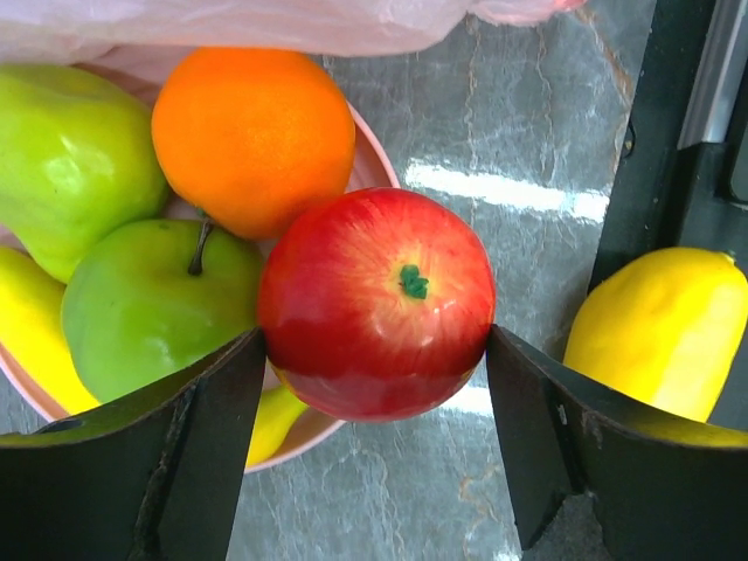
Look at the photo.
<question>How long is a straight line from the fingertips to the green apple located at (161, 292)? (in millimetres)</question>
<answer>Estimated at 73 mm.</answer>
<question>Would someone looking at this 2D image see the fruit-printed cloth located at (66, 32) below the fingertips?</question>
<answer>No.</answer>
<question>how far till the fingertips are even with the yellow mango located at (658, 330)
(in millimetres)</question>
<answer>23 mm or so.</answer>
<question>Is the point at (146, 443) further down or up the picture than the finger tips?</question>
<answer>The point at (146, 443) is further down in the picture.</answer>
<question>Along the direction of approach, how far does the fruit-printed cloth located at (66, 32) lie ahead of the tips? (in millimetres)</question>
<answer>The fruit-printed cloth is 40 mm ahead.</answer>
